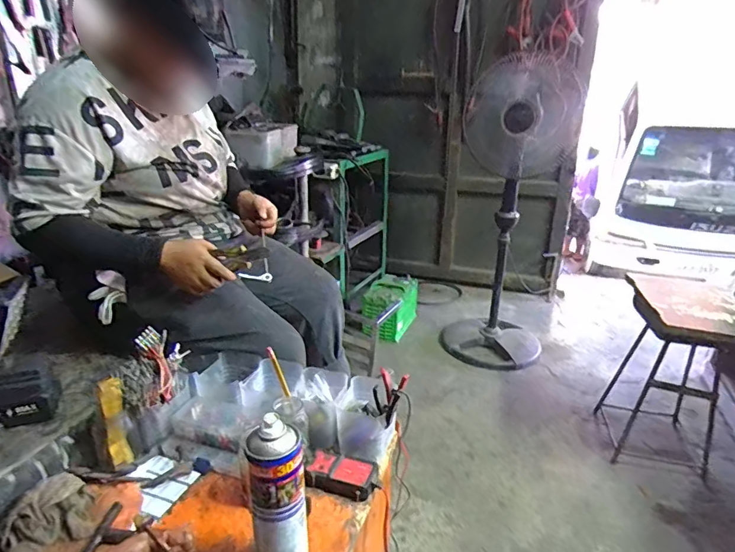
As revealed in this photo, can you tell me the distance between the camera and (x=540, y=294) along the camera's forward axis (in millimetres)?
2537

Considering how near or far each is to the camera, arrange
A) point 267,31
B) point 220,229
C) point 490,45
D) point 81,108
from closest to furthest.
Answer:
point 81,108 → point 220,229 → point 267,31 → point 490,45

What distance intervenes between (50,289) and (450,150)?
194.1 centimetres

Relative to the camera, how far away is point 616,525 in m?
1.23

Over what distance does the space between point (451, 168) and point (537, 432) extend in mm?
1527

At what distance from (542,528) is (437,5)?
222.1 centimetres

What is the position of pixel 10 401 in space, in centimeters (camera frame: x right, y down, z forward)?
(-54.4, 19.1, 72.5)

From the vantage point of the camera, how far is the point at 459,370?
6.307ft

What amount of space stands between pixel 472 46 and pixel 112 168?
1.90 metres

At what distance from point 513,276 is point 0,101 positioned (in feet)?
7.27

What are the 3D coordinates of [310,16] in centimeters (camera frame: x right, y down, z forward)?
(-30.1, -138.0, 253.7)

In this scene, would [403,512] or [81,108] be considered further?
[403,512]

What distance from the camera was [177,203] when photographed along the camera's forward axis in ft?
3.15

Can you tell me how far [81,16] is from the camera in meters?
0.70

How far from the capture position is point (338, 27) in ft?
8.21

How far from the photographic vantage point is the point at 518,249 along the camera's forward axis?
254.5cm

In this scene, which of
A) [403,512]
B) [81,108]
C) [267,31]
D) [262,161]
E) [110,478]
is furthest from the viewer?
[267,31]

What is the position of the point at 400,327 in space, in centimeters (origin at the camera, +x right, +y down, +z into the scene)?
(14.9, 22.8, 211.6)

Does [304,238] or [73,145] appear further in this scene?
[304,238]

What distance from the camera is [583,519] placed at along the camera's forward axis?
124.6cm

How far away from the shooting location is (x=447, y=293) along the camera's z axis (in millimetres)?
2719

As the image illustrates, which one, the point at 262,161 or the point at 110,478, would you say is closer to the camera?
the point at 110,478

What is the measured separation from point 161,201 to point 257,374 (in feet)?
1.28
